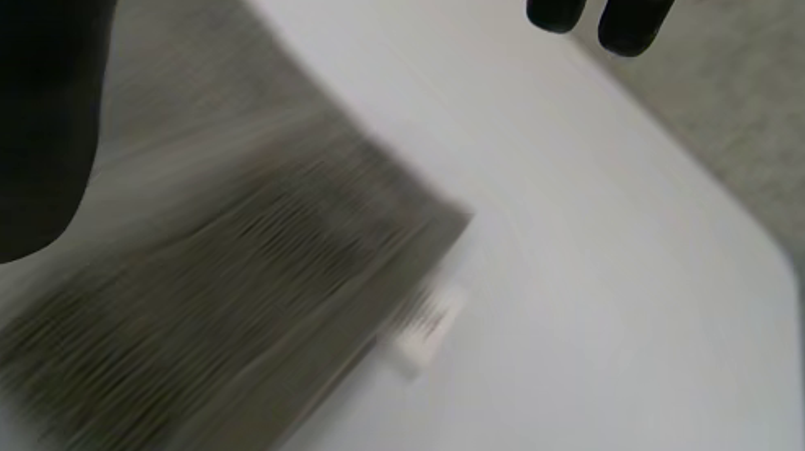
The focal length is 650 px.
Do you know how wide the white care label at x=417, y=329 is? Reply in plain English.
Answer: Best guess: 2.4 centimeters.
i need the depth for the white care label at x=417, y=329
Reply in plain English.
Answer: The depth is 29.4 centimeters.
